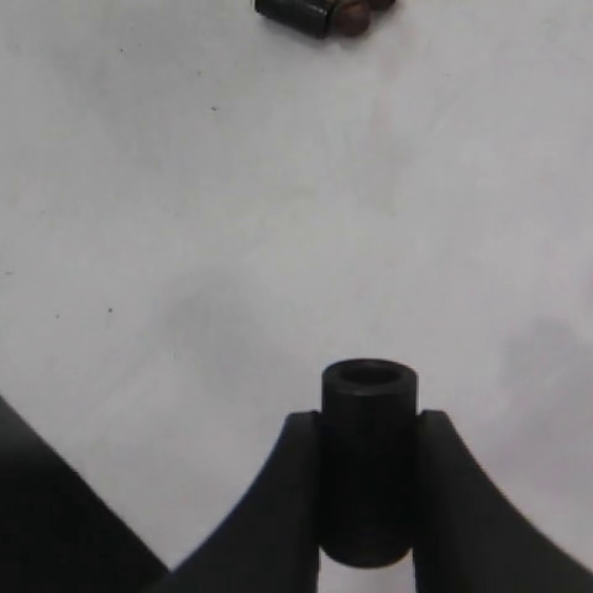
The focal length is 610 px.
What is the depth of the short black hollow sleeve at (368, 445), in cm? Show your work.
True size ≈ 3.6 cm
Edges: (368, 358), (368, 567)
Size in pixels = 567 - 358 = 209 px
Distance = focal length · true size / size in pixels = 610 · 3.6 / 209 = 10.5 cm
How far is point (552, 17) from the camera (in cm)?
29.5
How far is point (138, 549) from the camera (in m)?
0.270
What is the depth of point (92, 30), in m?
0.288
